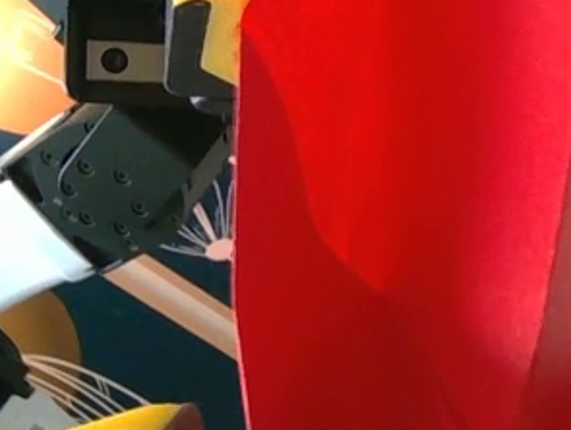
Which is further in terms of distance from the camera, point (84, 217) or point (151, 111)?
point (84, 217)

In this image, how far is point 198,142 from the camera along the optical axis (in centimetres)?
27.8

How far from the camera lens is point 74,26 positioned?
0.587 ft

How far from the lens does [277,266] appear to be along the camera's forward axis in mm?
84

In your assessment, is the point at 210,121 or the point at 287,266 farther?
the point at 210,121

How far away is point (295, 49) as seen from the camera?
8.0 cm

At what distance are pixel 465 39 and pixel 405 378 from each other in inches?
1.53

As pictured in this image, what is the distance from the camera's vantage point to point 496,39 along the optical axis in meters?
0.070

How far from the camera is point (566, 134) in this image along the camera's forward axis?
0.068 meters

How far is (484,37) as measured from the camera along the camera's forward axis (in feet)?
0.234

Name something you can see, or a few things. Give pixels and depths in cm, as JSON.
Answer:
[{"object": "paper", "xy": [523, 72], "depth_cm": 6.9}]

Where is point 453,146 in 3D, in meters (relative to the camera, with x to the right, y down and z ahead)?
(0.017, -0.007, 0.077)

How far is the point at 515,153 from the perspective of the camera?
71mm

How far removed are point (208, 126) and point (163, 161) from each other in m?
0.020

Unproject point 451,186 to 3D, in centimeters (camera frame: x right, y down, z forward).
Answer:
(1.7, -0.3, 7.8)

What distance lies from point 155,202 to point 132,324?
517mm

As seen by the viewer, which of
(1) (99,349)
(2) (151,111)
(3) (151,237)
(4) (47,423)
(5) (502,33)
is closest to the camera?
(5) (502,33)
